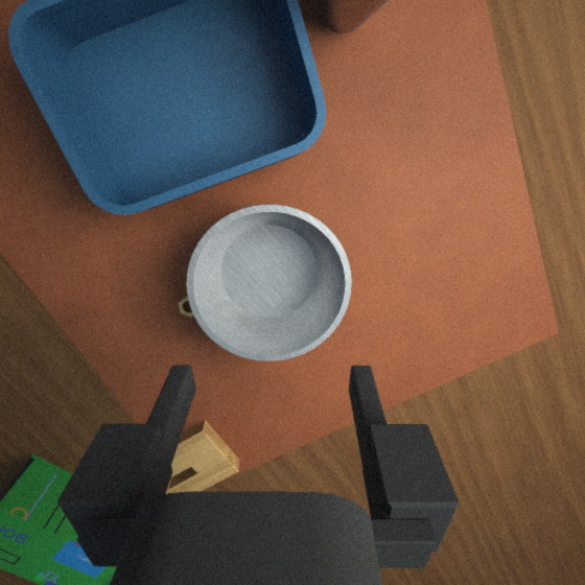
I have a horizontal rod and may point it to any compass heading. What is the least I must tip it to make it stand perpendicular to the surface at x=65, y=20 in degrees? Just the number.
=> 0
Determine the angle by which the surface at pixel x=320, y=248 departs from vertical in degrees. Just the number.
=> 28
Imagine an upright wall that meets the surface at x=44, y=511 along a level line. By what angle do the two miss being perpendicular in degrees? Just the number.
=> 90
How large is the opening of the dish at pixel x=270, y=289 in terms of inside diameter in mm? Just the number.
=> 87
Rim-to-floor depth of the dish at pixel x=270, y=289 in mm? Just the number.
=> 33
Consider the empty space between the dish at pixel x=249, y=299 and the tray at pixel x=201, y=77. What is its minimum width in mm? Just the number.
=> 16
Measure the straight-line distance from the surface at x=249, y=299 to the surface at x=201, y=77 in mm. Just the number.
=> 133
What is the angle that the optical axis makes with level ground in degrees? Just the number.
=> 70
